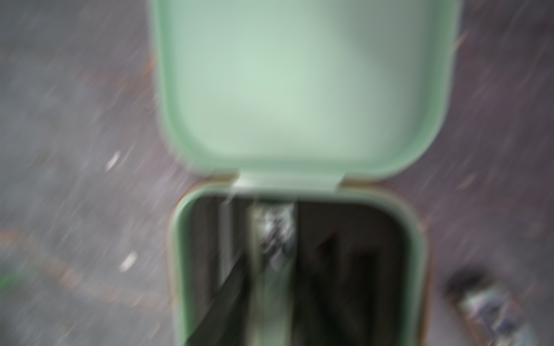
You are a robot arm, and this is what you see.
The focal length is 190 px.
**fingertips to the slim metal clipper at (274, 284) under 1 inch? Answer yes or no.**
Yes

